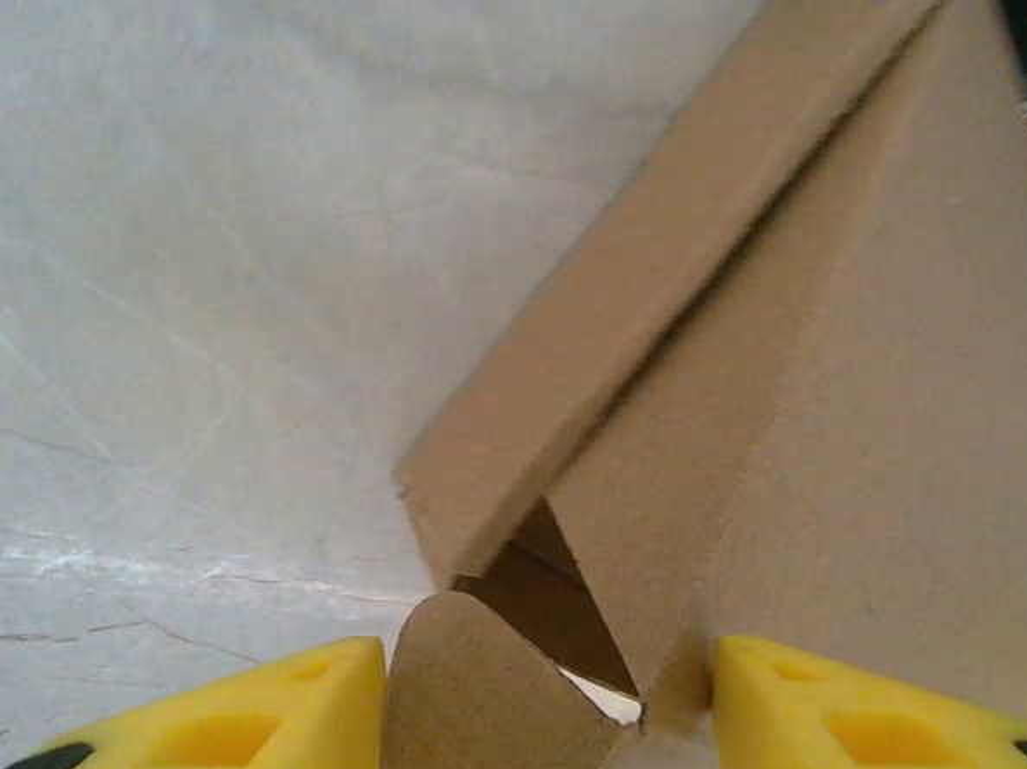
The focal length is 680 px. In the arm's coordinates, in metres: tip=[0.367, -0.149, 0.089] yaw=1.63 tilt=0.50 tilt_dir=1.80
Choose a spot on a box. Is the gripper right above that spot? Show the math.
Box: at (792, 410)
Where the gripper would land: (549, 673)
Offset right in the image ≈ 0.045 m
Offset up in the image ≈ 0.028 m
Image right, in the arm's axes = (cos(yaw), sin(yaw)) = (cos(1.63), sin(1.63)) = (-0.059, 0.998)
Image up, in the arm's axes = (-sin(yaw), cos(yaw)) = (-0.998, -0.059)
Move = offset right × image right + offset up × image up = 0.045 × (-0.059, 0.998) + 0.028 × (-0.998, -0.059) = (-0.031, 0.043) m
Target = tip + move = (0.367, -0.149) + (-0.031, 0.043) = (0.336, -0.106) m
Length of the move = √((-0.031)² + 0.043²) = 0.053 m
Lined up (within 0.02 m)? 0.053 ≥ 0.02, so no
